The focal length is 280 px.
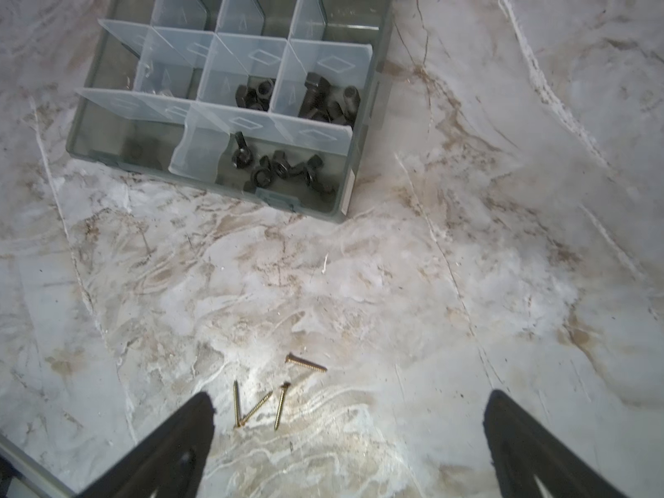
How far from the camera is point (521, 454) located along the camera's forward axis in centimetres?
7.3

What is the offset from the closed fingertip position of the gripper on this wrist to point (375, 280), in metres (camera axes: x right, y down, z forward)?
(0.035, -0.022, 0.160)

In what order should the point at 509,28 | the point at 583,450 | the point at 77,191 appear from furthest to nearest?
1. the point at 77,191
2. the point at 509,28
3. the point at 583,450

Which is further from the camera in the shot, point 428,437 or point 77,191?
point 77,191

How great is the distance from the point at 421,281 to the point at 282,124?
17.6cm

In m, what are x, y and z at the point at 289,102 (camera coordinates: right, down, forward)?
(-0.038, -0.124, 0.255)

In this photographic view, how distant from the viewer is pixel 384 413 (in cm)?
24.1

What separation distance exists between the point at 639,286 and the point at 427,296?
0.520 ft

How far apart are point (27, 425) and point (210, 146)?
368 mm

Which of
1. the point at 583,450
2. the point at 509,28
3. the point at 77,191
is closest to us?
the point at 583,450

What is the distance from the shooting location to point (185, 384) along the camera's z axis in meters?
0.296

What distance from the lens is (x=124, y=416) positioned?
312 mm

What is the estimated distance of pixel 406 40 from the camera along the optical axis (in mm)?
269

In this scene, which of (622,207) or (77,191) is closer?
(622,207)

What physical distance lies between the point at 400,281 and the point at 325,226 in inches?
3.40

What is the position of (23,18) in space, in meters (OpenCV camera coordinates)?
(-0.431, -0.304, 0.421)

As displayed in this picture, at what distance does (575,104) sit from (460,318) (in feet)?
0.645

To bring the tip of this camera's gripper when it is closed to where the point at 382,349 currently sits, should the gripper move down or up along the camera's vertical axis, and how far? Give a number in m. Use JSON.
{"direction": "down", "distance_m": 0.034}

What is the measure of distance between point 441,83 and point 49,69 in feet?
1.656

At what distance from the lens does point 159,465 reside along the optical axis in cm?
7.2

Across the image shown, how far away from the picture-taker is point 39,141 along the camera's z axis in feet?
1.274

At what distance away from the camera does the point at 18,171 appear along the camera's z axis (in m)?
0.393

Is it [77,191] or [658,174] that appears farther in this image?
[77,191]

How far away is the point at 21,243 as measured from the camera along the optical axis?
1.240ft

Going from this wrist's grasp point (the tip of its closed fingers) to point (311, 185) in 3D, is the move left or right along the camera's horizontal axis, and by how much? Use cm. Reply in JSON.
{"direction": "left", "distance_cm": 2.4}

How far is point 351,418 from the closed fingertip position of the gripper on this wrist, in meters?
0.179

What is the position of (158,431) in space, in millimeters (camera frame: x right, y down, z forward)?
(-46, 46, 79)
